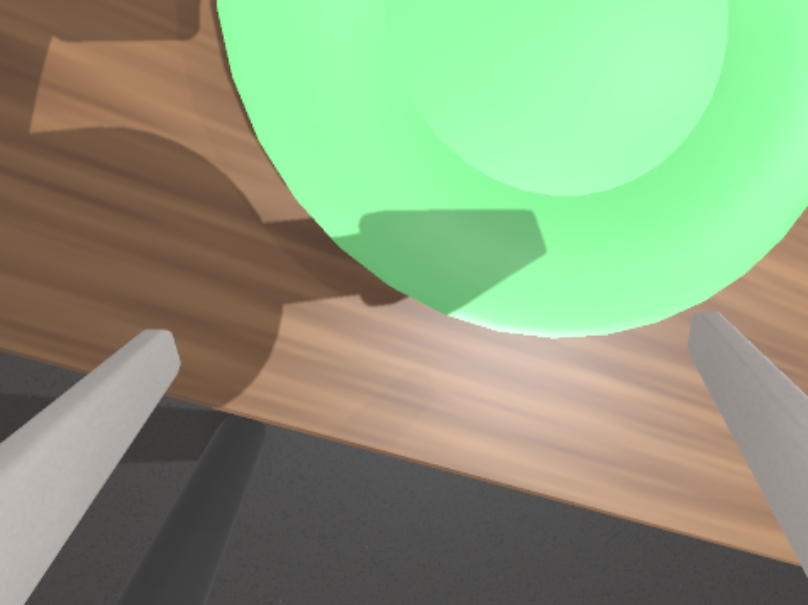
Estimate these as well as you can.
**Question:** How much space is there between your fingertips and the plate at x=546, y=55?
Options: 0.26 meters | 0.10 meters | 0.41 meters | 0.16 meters
**Answer:** 0.10 meters

**Question:** Does the spot at x=19, y=348 appear on the left or right relative to the tool tip?
Options: right | left
**Answer:** left

**Question:** How far is the spot at x=19, y=348 beyond where the jaws currently end, along the gripper axis?
Options: 0.03 meters | 0.02 meters
**Answer:** 0.03 meters

